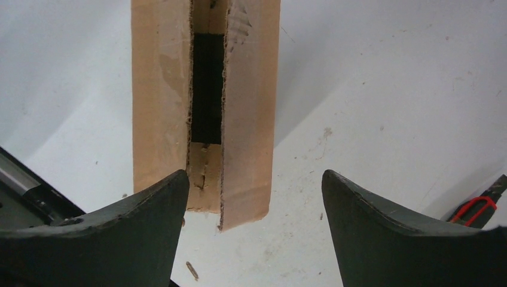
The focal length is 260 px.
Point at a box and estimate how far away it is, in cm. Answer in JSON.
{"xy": [185, 119], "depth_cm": 15.3}
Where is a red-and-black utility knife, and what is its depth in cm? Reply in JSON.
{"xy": [472, 214], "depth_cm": 33.0}
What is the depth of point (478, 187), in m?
0.35
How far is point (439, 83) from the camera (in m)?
0.32
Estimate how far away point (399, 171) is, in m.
0.33
